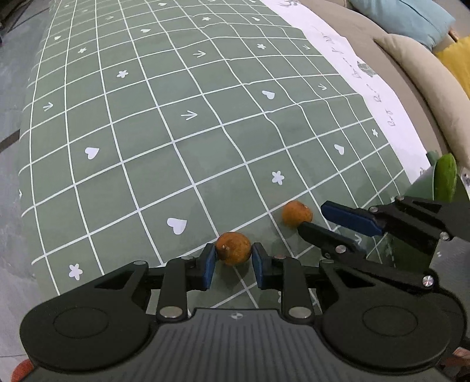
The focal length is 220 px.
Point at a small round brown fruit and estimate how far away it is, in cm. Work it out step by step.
Pixel: (232, 246)
Opposite edges: (229, 231), (238, 263)
Size in pixels = sqrt((238 - 229)^2 + (263 - 231)^2) = 33 px
Real size: about 2.3 cm
Depth = focal length * real size / size in pixels = 220 * 2.3 / 33 = 15.3 cm
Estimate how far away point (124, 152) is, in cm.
17.5
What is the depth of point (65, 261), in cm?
13.5
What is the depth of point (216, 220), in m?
0.177
